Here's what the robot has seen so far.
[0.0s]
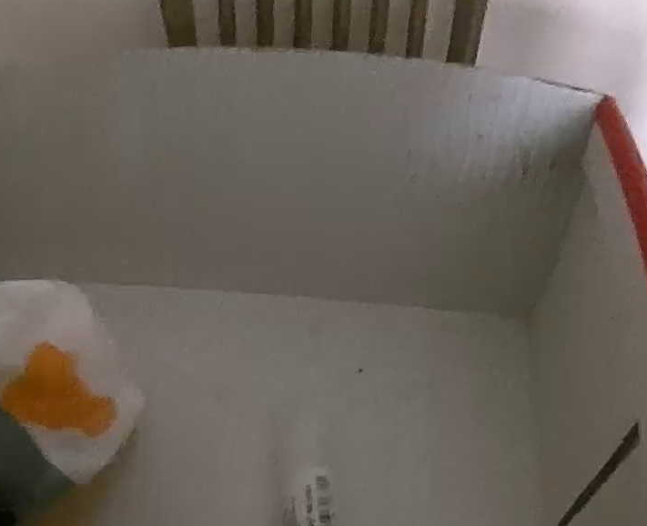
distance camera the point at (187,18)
881 mm.
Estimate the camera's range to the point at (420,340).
252 mm.
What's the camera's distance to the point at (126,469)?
216 mm.
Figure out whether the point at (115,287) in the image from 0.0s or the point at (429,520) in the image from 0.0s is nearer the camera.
The point at (429,520) in the image from 0.0s.
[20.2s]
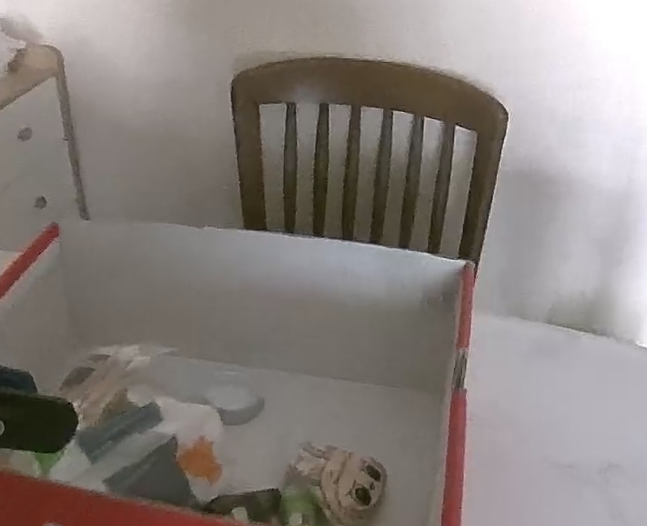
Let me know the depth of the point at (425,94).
975 mm.
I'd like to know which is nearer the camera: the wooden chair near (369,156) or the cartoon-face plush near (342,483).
The cartoon-face plush.
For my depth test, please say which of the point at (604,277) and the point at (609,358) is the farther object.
The point at (604,277).
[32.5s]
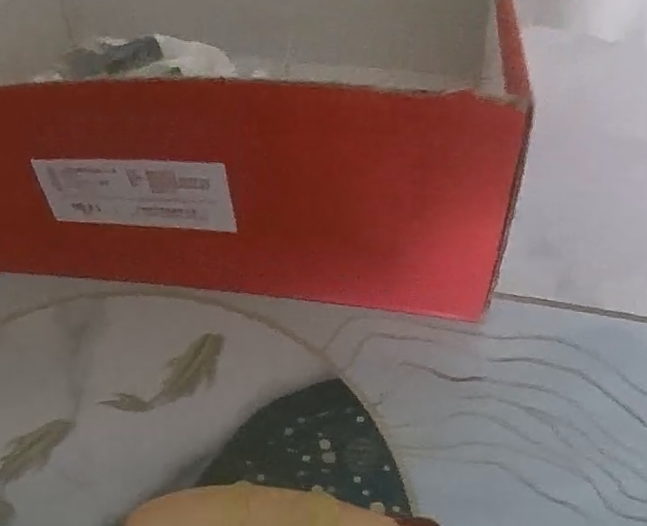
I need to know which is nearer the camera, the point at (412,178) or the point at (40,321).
The point at (412,178).
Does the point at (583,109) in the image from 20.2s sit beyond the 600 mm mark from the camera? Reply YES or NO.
YES.
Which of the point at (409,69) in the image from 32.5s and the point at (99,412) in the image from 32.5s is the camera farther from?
The point at (409,69) in the image from 32.5s.
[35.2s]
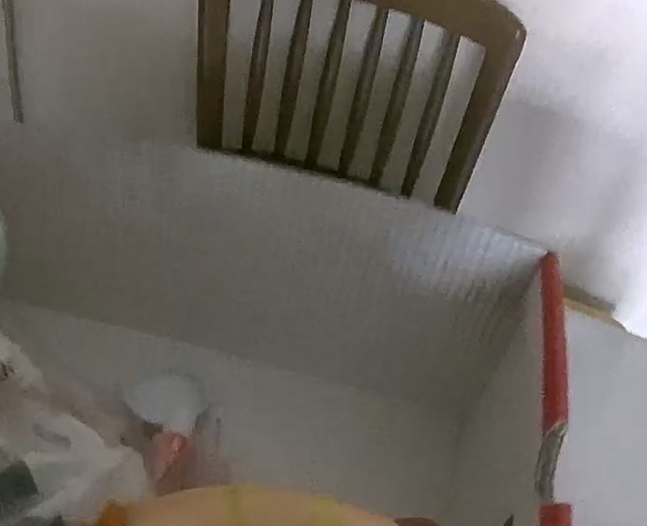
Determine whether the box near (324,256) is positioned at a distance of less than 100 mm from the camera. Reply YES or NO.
NO.
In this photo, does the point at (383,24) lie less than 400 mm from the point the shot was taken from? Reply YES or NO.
NO.
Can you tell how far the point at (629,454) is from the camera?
289 mm.
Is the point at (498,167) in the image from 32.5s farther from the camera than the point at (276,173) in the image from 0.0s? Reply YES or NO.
NO.
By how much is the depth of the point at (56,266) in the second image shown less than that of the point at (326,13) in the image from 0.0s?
483 mm.
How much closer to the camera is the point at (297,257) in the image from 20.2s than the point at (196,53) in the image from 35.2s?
542 mm.
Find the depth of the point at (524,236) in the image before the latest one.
281 mm.
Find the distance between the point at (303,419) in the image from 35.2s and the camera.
285 mm.
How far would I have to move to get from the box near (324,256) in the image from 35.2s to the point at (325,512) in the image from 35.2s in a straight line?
174 mm.
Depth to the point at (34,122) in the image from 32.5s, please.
203 mm.
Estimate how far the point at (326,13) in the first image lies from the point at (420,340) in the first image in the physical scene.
742 mm.
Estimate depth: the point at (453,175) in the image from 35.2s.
902 mm.
